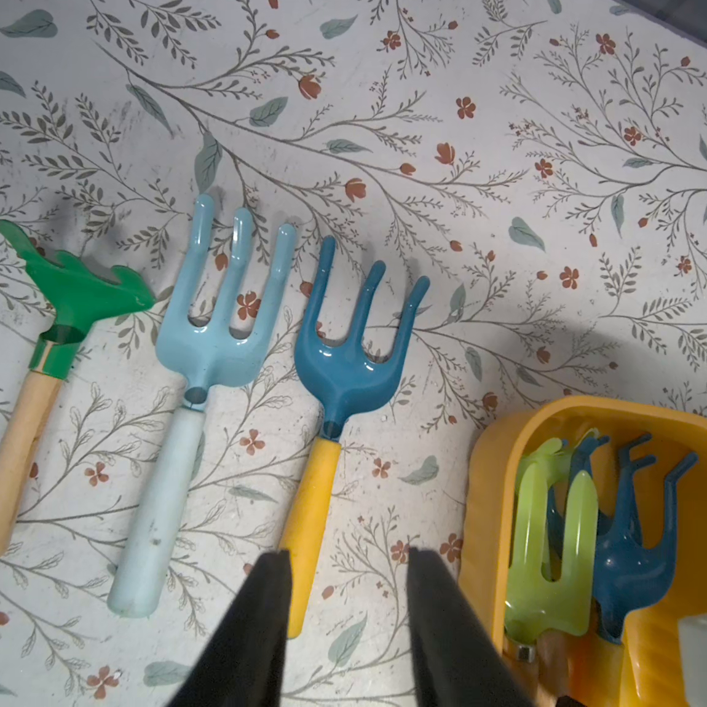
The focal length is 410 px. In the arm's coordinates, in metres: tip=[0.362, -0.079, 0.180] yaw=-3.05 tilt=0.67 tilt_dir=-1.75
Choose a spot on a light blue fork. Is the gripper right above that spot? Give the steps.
Light blue fork: at (202, 351)
Where the gripper would land: (288, 474)
Gap right in the image ≈ -0.053 m
Gap up in the image ≈ 0.067 m
Image right, in the arm's axes = (cos(yaw), sin(yaw)) = (cos(-3.05), sin(-3.05)) = (-0.996, -0.091)
Image up, in the arm's axes = (-sin(yaw), cos(yaw)) = (0.091, -0.996)
Move = gap right × image right + gap up × image up = -0.053 × (-0.996, -0.091) + 0.067 × (0.091, -0.996) = (0.059, -0.062) m
Target = tip + move = (0.362, -0.079) + (0.059, -0.062) = (0.421, -0.141) m
Distance to move = √(0.059² + (-0.062)²) = 0.086 m
Lined up (within 0.02 m)? 0.086 ≥ 0.02, so no
